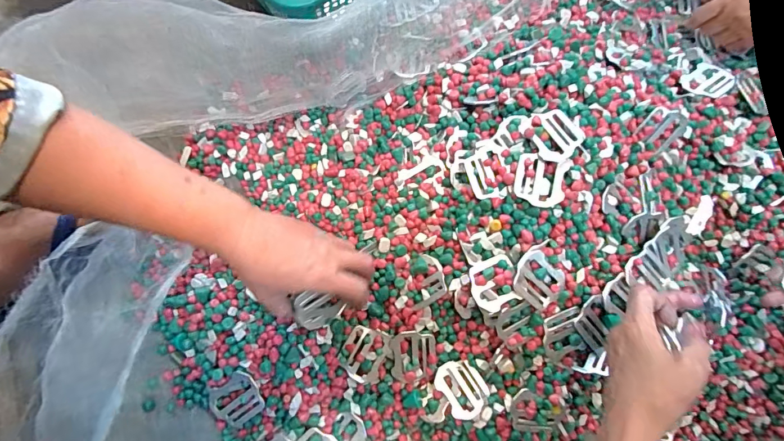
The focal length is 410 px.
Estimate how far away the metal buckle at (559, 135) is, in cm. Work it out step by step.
Opposite edges: (531, 138), (584, 138)
Real size: about 5.4 cm
Apparent size = 584 - 531 = 53 px
Distance = focal length * real size / apparent size = 410 * 5.4 / 53 = 41.8 cm
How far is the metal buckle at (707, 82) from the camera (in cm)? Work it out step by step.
Opposite edges: (681, 75), (729, 91)
Real size: about 6.1 cm
Apparent size = sqrt((729 - 681)^2 + (91 - 75)^2) = 51 px
Distance = focal length * real size / apparent size = 410 * 6.1 / 51 = 49.0 cm
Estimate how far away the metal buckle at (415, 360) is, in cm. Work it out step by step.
Opposite edges: (411, 331), (411, 382)
Real size: about 5.5 cm
Apparent size = 382 - 331 = 51 px
Distance = focal length * real size / apparent size = 410 * 5.5 / 51 = 44.2 cm
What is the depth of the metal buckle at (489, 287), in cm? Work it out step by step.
Opposite edges: (479, 262), (498, 312)
Real size: about 5.4 cm
Apparent size = sqrt((498 - 479)^2 + (312 - 262)^2) = 53 px
Distance = focal length * real size / apparent size = 410 * 5.4 / 53 = 41.8 cm
